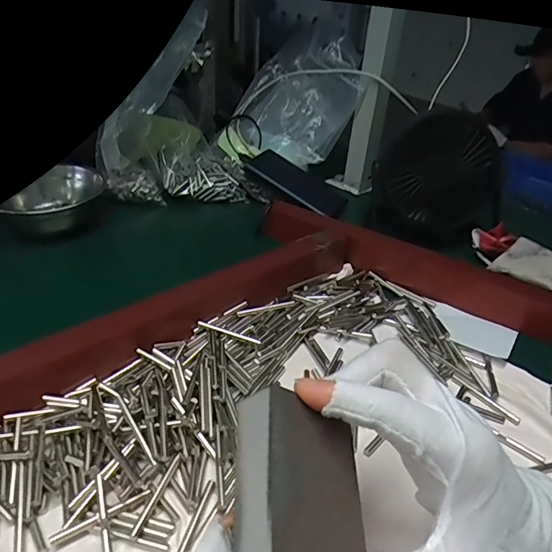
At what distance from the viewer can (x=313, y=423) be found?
0.633 ft

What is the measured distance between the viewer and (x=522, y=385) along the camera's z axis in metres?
0.346

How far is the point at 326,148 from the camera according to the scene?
2.065ft

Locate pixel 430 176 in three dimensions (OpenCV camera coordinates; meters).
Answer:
(0.173, -0.112, 0.514)

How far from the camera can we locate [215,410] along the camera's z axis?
0.310 meters

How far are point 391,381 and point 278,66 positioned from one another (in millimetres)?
535

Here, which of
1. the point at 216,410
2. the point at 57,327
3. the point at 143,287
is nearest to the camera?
the point at 216,410

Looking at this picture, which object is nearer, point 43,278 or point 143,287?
point 43,278

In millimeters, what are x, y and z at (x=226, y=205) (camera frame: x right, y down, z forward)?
(-64, -92, 593)

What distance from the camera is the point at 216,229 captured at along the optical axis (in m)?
0.591

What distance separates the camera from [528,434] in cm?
31.6

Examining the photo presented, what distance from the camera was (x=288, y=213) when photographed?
495 mm

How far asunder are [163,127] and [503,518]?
1.778ft

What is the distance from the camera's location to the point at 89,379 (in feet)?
1.068

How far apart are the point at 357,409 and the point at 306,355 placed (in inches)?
7.35

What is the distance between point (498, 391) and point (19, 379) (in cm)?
33.7

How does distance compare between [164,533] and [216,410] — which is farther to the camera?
[216,410]

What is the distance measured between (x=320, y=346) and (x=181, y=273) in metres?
0.266

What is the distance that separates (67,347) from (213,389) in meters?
0.108

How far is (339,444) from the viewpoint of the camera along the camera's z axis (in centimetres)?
19.8

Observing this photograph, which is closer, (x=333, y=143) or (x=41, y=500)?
(x=41, y=500)

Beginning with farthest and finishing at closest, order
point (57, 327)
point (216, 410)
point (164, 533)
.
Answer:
point (57, 327), point (216, 410), point (164, 533)

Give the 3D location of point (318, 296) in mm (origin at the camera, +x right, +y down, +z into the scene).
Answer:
(39, 19, 424)
